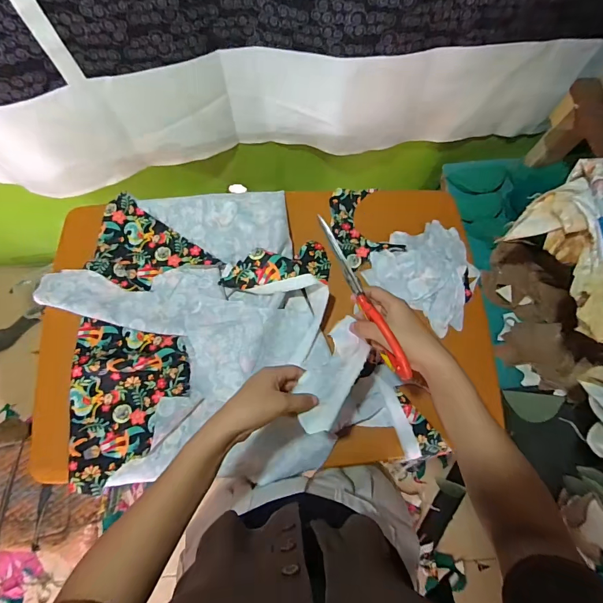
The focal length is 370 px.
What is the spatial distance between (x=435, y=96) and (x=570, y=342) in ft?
1.752

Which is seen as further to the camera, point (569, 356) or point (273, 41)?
point (569, 356)

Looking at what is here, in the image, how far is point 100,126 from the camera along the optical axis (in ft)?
2.223

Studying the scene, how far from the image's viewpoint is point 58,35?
0.522 m

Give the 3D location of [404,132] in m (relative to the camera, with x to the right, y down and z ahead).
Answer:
(0.219, -0.359, 0.782)

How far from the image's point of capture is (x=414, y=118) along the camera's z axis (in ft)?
2.462

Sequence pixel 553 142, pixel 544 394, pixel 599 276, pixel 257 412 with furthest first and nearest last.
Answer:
pixel 553 142, pixel 544 394, pixel 599 276, pixel 257 412

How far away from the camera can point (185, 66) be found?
2.048 ft

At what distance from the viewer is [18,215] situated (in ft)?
4.604

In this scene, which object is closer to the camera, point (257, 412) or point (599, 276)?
point (257, 412)

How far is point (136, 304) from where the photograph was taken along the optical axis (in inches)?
24.18

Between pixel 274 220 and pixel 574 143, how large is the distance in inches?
24.16

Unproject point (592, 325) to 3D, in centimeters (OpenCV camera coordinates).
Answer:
(37.7, 3.1, 47.7)

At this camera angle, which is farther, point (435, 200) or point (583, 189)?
point (435, 200)

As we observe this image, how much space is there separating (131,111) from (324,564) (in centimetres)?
74.9

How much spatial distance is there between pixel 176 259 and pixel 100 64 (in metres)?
0.318

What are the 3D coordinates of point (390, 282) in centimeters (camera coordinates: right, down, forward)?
(15.8, -3.3, 65.1)

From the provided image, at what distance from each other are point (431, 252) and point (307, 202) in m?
0.246

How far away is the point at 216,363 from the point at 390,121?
58.6 cm

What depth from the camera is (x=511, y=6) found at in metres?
0.563

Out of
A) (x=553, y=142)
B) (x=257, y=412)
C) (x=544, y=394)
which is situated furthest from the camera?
(x=553, y=142)

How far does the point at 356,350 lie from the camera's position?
46.3cm

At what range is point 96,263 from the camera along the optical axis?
632 mm
